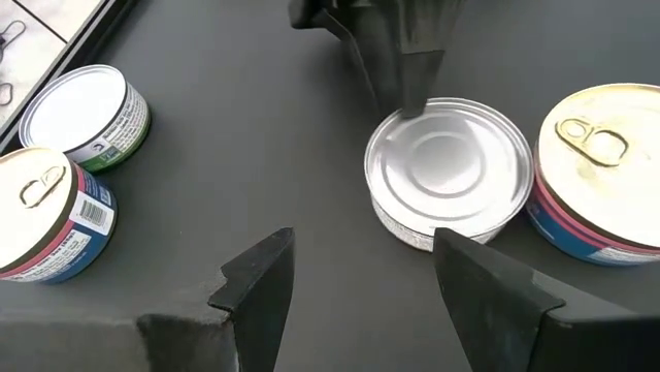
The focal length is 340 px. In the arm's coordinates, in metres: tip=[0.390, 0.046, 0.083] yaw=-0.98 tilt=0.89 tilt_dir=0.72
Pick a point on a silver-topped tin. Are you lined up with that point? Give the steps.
Silver-topped tin: pixel (450, 171)
Spot straight below the gripper: (376, 304)
Error right in the image ≈ 0.043 m
Error up in the image ≈ 0.057 m
Image right, in the arm's axes = (cos(yaw), sin(yaw)) = (cos(-0.98), sin(-0.98)) = (0.557, -0.830)
Image up, in the arm's axes = (-sin(yaw), cos(yaw)) = (0.830, 0.557)
Move = error right × image right + error up × image up = 0.043 × (0.557, -0.830) + 0.057 × (0.830, 0.557) = (0.071, -0.004) m
Target = tip + move = (0.390, 0.046) + (0.071, -0.004) = (0.461, 0.042) m
Length of the move = √(0.071² + (-0.004)²) = 0.071 m
Lined up (within 0.02 m)? 0.071 ≥ 0.02, so no
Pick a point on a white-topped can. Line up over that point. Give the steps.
White-topped can: pixel (86, 117)
Spot straight below the gripper: (376, 304)
Error right in the image ≈ -0.206 m
Error up in the image ≈ 0.132 m
Image right, in the arm's axes = (cos(yaw), sin(yaw)) = (cos(-0.98), sin(-0.98)) = (0.557, -0.830)
Image up, in the arm's axes = (-sin(yaw), cos(yaw)) = (0.830, 0.557)
Move = error right × image right + error up × image up = -0.206 × (0.557, -0.830) + 0.132 × (0.830, 0.557) = (-0.005, 0.245) m
Target = tip + move = (0.390, 0.046) + (-0.005, 0.245) = (0.385, 0.291) m
Length of the move = √((-0.005)² + 0.245²) = 0.245 m
Lined up before the move (within 0.02 m)? 0.245 ≥ 0.02, so no
